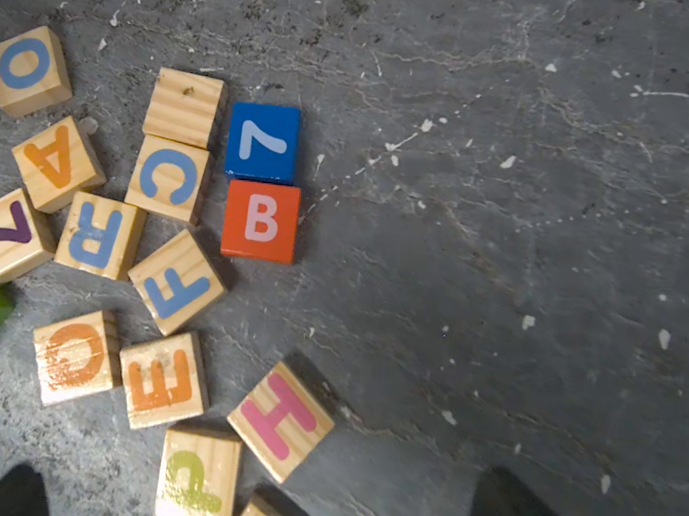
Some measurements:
Could you tell me the width of the wooden block at (176, 279)? No need to be exact. ~30 millimeters.
The wooden block at (176, 279) is how far from the camera? No need to be exact. ~216 millimeters.
